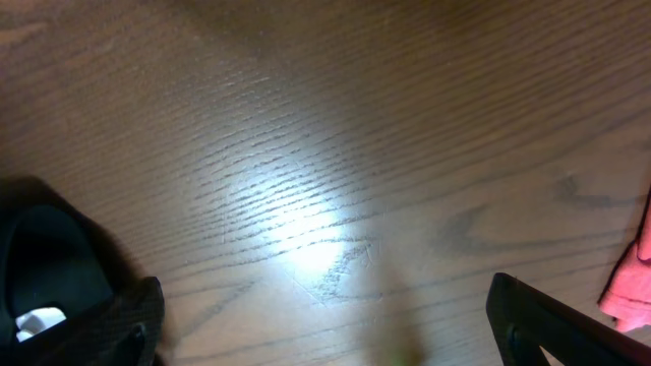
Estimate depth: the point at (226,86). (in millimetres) Roughly 173 millimetres.
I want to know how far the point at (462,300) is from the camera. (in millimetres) That's 242 millimetres.
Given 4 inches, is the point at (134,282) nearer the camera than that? No
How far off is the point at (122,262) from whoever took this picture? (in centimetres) That's 21.4 centimetres.
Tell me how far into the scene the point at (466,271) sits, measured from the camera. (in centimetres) Its depth is about 23.1 centimetres.
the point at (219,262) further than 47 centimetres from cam No
